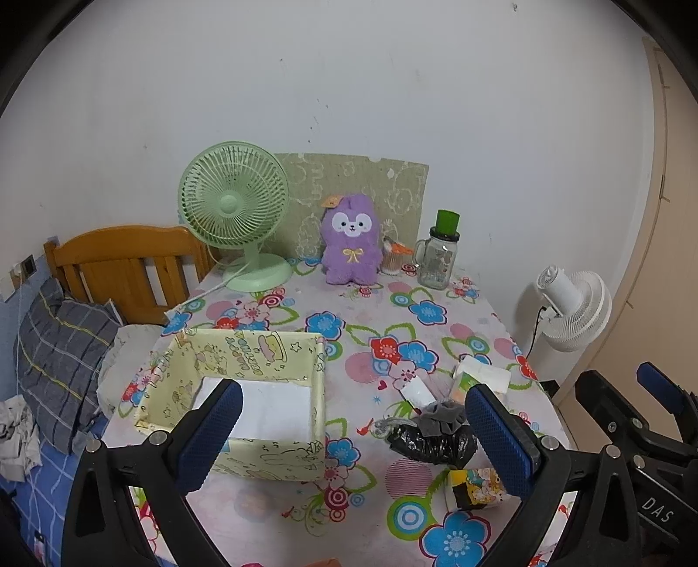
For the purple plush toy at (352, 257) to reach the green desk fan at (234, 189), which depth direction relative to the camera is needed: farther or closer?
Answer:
Closer
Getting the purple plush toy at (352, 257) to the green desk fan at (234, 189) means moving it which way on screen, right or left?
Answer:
Left
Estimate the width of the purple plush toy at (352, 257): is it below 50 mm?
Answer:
No
